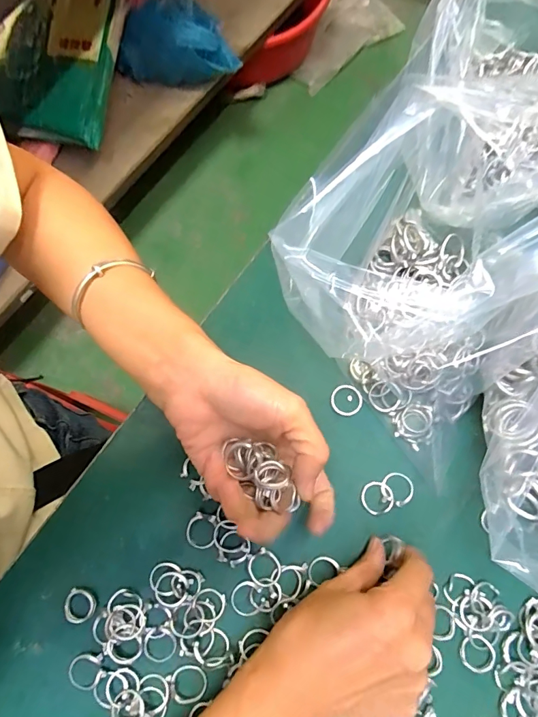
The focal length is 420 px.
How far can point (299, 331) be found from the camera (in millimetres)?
326

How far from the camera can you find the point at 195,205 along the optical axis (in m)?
1.27

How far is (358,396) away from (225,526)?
131 millimetres

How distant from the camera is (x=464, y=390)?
0.978 feet

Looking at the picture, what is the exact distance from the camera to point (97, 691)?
0.23m

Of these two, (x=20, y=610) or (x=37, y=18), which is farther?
(x=37, y=18)

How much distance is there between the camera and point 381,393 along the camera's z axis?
1.001 ft

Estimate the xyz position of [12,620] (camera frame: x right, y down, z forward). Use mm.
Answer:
(-166, 171, 247)

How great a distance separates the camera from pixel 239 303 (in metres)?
0.34

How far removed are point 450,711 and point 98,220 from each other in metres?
0.40

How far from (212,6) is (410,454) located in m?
1.32

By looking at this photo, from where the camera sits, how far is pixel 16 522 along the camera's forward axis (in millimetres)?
298

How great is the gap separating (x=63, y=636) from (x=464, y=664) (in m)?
0.26

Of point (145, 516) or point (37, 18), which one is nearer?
point (145, 516)

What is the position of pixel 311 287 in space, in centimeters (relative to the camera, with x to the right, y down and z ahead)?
(2.6, -4.0, 26.8)

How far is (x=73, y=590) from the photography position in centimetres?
25.4

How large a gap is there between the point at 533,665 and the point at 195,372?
278 millimetres

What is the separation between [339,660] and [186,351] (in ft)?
0.59

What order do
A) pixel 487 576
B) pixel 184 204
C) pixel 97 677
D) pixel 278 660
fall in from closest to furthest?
pixel 278 660 → pixel 97 677 → pixel 487 576 → pixel 184 204

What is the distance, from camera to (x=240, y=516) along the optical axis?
8.19 inches

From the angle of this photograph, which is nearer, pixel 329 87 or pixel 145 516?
pixel 145 516

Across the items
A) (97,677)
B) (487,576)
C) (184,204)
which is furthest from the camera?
(184,204)

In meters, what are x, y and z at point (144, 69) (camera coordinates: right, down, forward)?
(-0.283, -0.638, 1.060)
